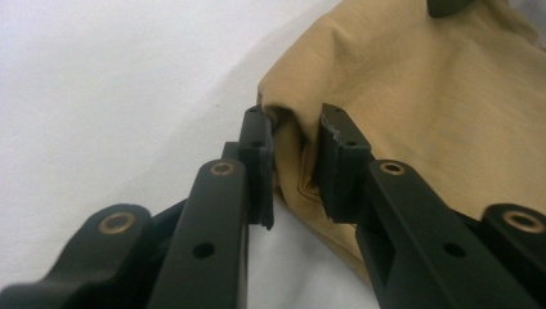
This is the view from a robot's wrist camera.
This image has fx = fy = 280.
Relative to the camera, the spot at pixel [85, 40] sits at a depth of 4.6 inches.
Given the spot at pixel [459, 191] and the spot at pixel [368, 238], the farther one from the lens is the spot at pixel [459, 191].
The actual distance between the spot at pixel [368, 238] and the spot at pixel [72, 165] is close to 4.0 inches.
Measured point to point, the spot at pixel [353, 289] and the spot at pixel [459, 191] are 2.6 inches apart.
The spot at pixel [283, 97] lies at roughly 3.7 inches from the camera.
Of the pair the spot at pixel [353, 289] and the spot at pixel [331, 192], the one farther out is the spot at pixel [353, 289].
In this image, the depth of the spot at pixel [72, 165] is roughly 3.9 inches.
